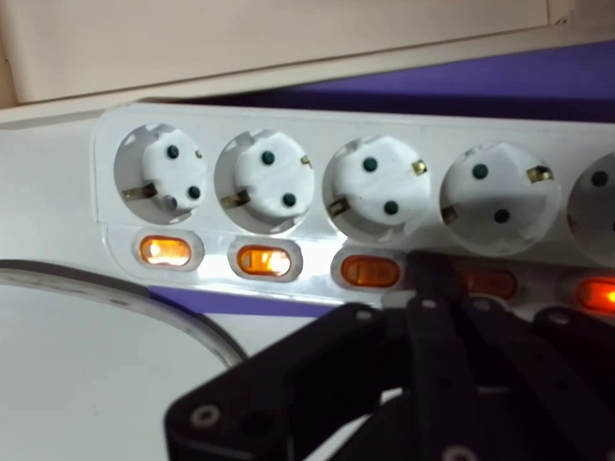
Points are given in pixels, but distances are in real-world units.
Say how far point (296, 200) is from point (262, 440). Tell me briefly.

Just about 12.0 centimetres.

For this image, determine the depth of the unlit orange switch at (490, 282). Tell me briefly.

16.3 centimetres, roughly.

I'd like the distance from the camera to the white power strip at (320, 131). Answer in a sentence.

I'd estimate 16.7 centimetres.

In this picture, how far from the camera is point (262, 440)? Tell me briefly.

Maybe 8.9 centimetres.

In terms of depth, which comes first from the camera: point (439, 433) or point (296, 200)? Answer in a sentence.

Point (439, 433) is the nearer one.

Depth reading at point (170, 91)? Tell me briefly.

Around 19.3 centimetres.

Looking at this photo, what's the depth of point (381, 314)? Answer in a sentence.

I'd estimate 12.0 centimetres.

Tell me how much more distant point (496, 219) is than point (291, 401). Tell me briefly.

7.7 centimetres, approximately.

